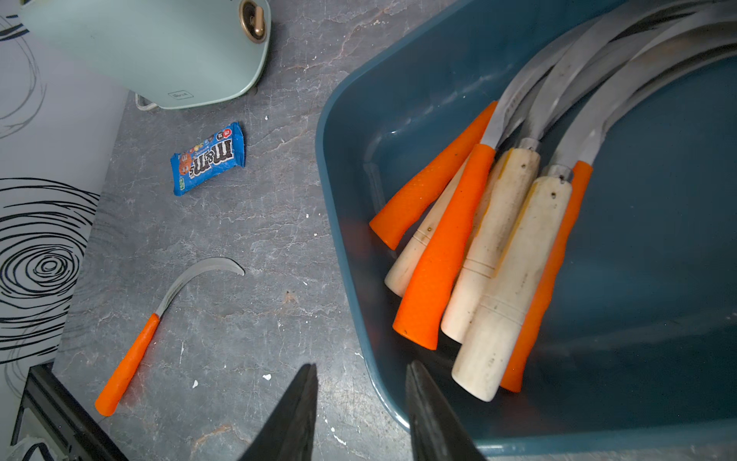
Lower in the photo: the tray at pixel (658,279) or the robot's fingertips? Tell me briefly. The robot's fingertips are lower in the photo.
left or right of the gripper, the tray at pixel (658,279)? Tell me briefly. I'm going with right.
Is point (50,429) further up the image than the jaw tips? No.
